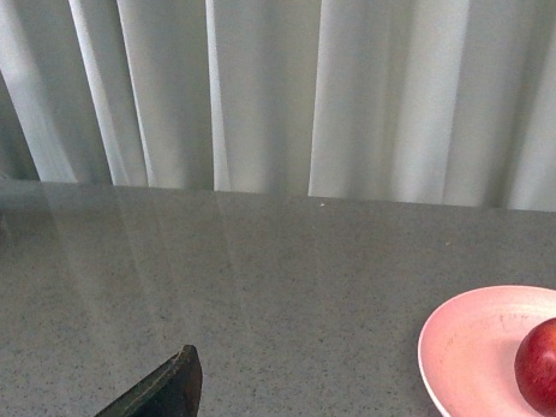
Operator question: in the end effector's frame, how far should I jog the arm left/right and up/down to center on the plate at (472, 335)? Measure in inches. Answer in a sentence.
The in-plane displacement from the gripper axis to the plate at (472, 335) amounts to 4.6 inches right and 8.8 inches down.
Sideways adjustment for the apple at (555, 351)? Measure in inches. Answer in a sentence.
The left/right gap between the gripper fingers and the apple at (555, 351) measures 5.9 inches right.
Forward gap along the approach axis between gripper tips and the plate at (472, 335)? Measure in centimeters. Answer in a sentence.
Along the gripper's pointing direction, the plate at (472, 335) lies ahead of the fingertips by 29.2 centimeters.
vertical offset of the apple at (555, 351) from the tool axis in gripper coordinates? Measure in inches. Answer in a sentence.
The up/down move of the end effector in its own frame that lines it up with the apple at (555, 351) is 6.5 inches down.
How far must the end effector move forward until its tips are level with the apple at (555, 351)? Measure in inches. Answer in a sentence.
Along the tool axis, the apple at (555, 351) sits beyond the tool tip by 7.9 inches.
